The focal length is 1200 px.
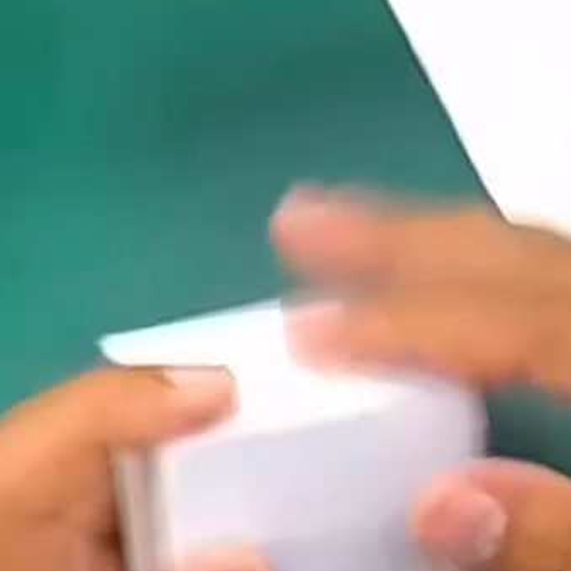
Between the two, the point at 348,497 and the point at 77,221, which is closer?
the point at 348,497

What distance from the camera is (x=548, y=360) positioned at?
0.221 m

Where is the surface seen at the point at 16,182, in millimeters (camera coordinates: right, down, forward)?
(-97, -37, 441)

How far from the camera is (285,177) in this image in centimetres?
45.7

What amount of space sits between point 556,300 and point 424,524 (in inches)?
1.90

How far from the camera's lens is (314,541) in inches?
9.37

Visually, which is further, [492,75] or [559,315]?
[492,75]

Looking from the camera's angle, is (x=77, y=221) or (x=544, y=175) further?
(x=77, y=221)

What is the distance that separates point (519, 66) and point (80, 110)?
6.38 inches

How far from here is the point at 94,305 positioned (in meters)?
0.454

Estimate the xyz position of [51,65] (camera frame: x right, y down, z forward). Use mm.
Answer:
(-86, -81, 445)

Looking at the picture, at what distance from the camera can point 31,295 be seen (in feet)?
1.468

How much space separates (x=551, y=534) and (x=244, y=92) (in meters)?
0.277

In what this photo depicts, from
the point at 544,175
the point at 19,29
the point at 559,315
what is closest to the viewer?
the point at 559,315

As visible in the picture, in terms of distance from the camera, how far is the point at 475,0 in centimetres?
40.5

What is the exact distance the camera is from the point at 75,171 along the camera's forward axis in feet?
1.471

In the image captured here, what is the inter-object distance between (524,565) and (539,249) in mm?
65

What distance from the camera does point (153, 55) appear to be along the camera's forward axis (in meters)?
0.454

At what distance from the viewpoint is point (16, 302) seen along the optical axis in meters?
0.446

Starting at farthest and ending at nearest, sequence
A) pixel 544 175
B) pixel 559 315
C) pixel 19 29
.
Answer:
pixel 19 29 → pixel 544 175 → pixel 559 315

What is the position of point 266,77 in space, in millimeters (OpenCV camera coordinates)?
(-7, -79, 457)

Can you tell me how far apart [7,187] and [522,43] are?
0.624 ft

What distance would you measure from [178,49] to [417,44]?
0.101 meters
